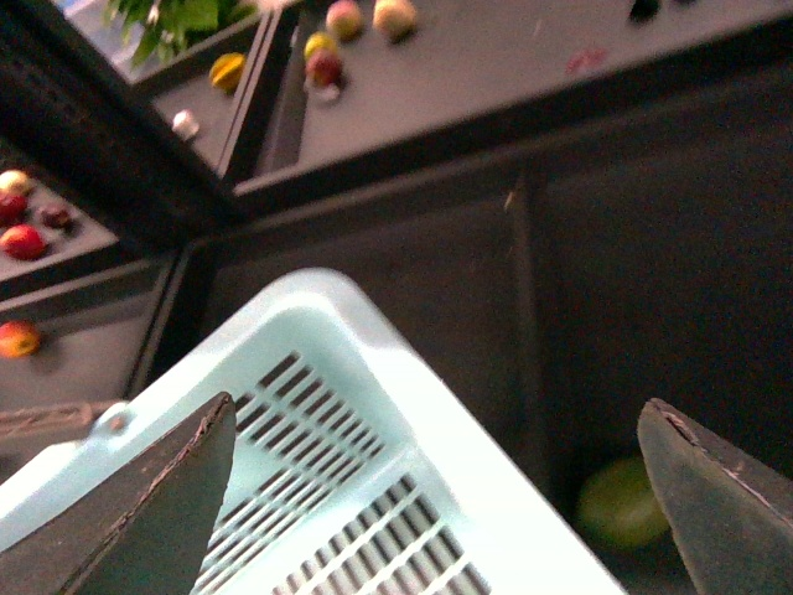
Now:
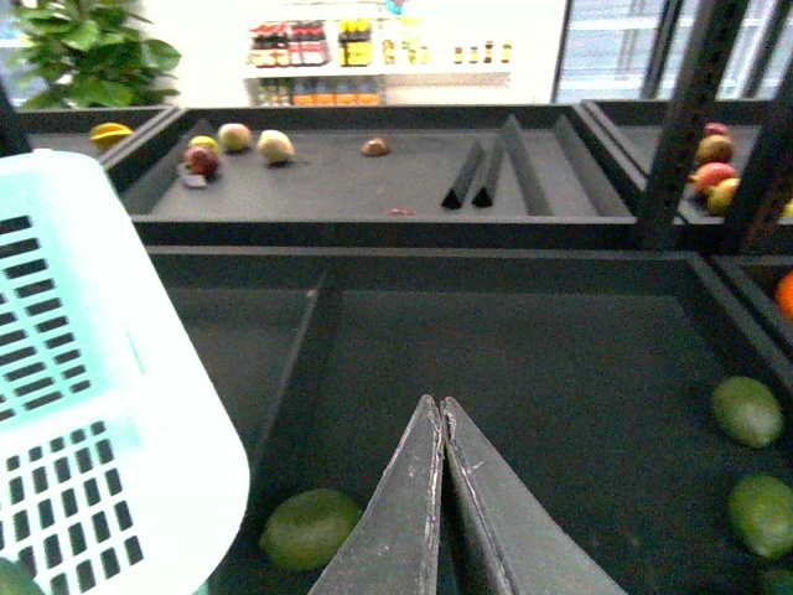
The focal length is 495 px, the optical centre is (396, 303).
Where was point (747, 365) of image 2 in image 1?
out of view
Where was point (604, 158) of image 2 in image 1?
out of view
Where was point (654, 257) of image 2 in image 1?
out of view
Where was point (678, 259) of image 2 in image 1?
out of view
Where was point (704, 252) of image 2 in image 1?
out of view
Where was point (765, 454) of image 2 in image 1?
out of view
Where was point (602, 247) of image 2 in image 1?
out of view
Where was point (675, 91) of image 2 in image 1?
out of view
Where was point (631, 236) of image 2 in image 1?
out of view
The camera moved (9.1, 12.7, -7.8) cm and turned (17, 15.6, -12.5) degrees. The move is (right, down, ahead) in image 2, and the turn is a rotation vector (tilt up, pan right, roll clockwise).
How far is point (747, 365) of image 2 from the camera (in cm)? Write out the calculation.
Match in image 1: out of view, so can't triangulate
Depth ≈ 62.1 cm
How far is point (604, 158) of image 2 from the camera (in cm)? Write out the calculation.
Match in image 1: out of view, so can't triangulate
Depth ≈ 112.1 cm
